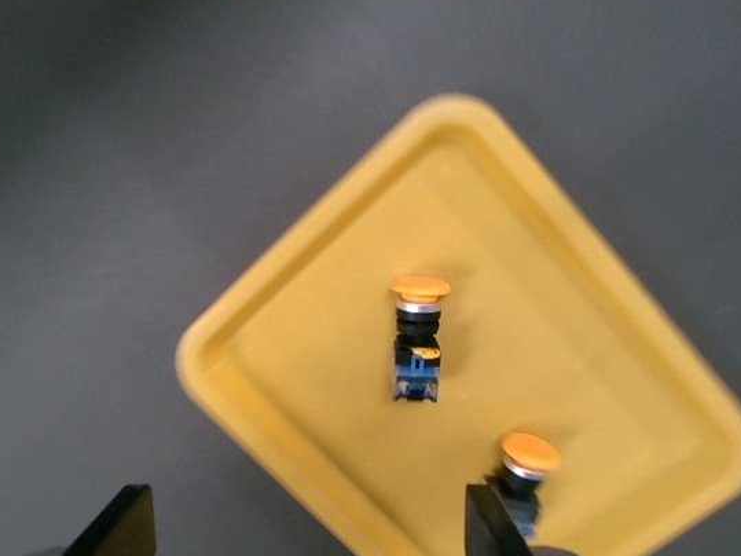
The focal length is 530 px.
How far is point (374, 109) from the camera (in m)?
0.344
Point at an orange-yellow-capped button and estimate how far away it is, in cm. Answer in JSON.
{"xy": [527, 450], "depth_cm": 37.3}
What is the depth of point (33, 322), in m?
0.396
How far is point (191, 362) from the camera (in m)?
0.362
